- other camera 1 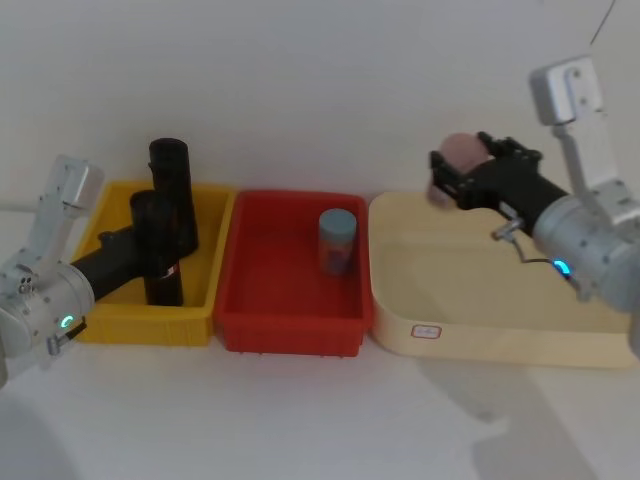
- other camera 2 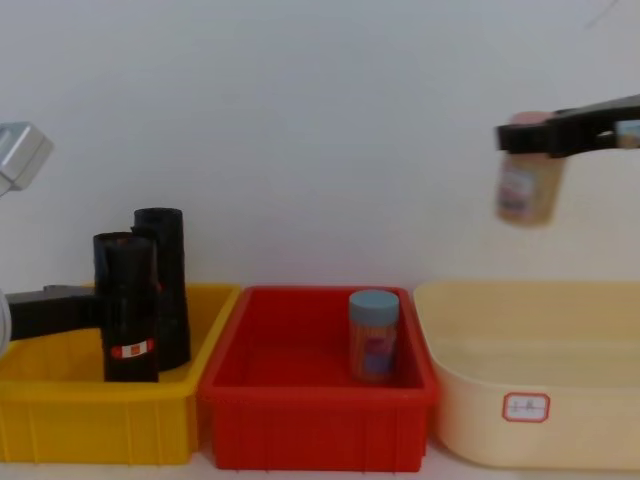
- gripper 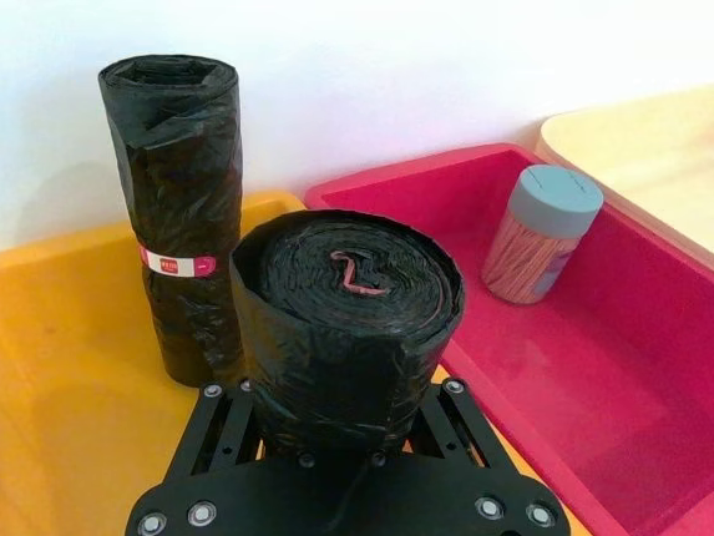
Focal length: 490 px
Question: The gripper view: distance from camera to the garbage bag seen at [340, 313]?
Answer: 0.103 m

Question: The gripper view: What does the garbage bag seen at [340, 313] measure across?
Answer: 0.046 m

